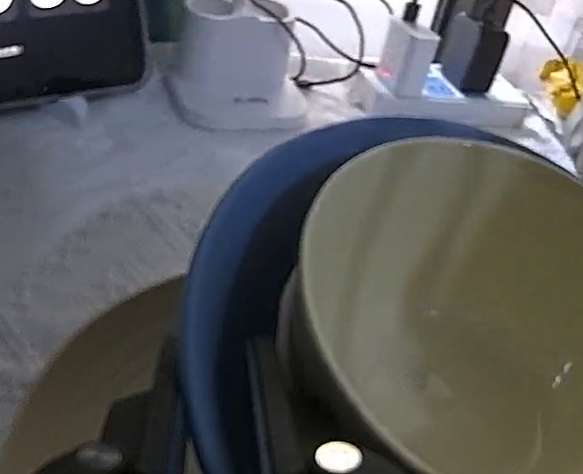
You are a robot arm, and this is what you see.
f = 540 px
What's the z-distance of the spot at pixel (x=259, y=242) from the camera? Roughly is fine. 136 mm
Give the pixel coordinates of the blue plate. (x=221, y=268)
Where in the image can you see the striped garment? no striped garment visible
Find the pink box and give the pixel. pink box not found
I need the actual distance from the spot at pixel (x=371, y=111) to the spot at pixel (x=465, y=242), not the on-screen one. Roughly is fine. 290 mm
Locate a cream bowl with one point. (x=501, y=337)
